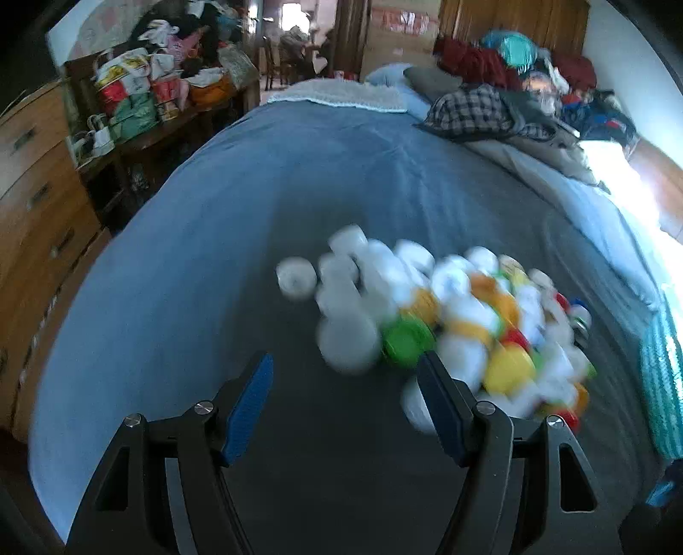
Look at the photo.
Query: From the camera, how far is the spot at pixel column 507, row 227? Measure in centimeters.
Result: approx. 32.3 cm
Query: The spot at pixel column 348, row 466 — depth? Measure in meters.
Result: approx. 0.125 m
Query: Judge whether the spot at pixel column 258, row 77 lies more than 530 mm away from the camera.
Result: yep
